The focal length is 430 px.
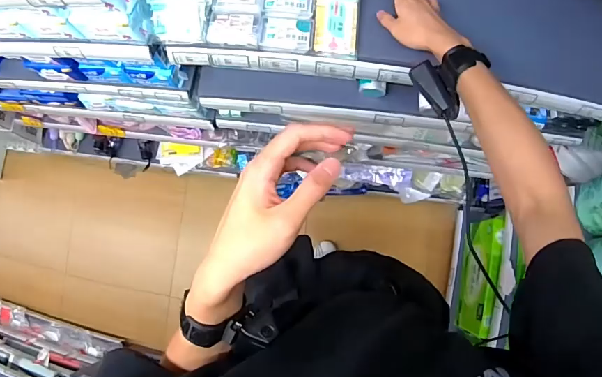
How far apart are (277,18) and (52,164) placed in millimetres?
1548

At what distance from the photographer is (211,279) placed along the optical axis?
13.89 inches

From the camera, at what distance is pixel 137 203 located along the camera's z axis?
1.70 metres

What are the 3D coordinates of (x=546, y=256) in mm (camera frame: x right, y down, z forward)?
(234, 65, 357)

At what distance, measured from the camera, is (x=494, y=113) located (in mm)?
453

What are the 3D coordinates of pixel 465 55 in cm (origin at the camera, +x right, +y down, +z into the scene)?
(21.4, -16.4, 50.4)

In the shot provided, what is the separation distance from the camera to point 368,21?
0.65 meters

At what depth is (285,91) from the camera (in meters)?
0.87

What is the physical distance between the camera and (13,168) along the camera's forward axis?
172.9 centimetres

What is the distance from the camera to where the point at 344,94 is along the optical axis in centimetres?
85.2

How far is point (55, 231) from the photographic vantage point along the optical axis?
1.72 meters

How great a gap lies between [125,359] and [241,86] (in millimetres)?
618

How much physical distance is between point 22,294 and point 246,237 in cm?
180.9

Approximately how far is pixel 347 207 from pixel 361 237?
13.7 cm

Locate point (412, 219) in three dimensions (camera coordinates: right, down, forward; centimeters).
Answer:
(43.0, 12.0, 161.3)

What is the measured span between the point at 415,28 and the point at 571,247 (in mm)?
352

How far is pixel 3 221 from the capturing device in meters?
1.73
